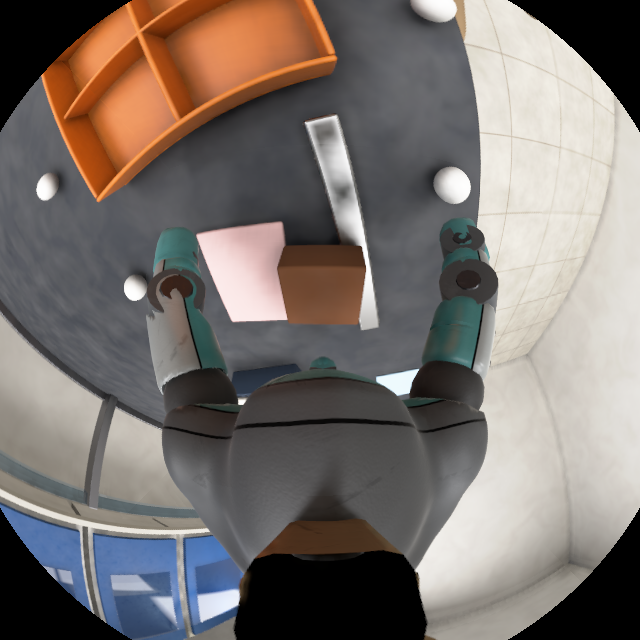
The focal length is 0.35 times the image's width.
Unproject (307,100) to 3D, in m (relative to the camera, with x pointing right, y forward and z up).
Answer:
(-0.006, 0.072, 0.107)

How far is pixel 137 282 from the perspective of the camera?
0.137 m

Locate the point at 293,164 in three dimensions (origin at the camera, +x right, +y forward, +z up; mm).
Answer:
(-14, 99, 83)

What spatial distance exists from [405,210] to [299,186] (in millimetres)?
66

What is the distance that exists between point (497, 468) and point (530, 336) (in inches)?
61.90

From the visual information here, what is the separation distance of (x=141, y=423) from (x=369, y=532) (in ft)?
8.134

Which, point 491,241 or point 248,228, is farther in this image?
point 491,241

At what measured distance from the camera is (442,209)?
0.383 feet

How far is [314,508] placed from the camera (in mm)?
23

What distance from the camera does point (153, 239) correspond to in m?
0.125

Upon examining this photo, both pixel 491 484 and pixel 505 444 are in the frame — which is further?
pixel 505 444

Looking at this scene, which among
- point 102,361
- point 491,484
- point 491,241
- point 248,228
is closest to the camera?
point 248,228

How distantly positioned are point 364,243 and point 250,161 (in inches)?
3.32

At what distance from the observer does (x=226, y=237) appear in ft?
0.422

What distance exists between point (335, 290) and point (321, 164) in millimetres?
72

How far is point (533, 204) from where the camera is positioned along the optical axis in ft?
2.469

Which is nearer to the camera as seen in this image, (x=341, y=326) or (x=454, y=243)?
(x=454, y=243)

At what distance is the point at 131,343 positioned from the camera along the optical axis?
226 millimetres

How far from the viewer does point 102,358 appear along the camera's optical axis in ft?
0.875

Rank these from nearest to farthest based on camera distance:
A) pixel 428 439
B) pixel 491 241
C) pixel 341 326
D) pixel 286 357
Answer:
pixel 428 439 < pixel 341 326 < pixel 286 357 < pixel 491 241

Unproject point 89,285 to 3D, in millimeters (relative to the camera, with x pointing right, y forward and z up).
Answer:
(-247, 146, 37)

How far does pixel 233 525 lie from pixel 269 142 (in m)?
0.147

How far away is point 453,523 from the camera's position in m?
1.335
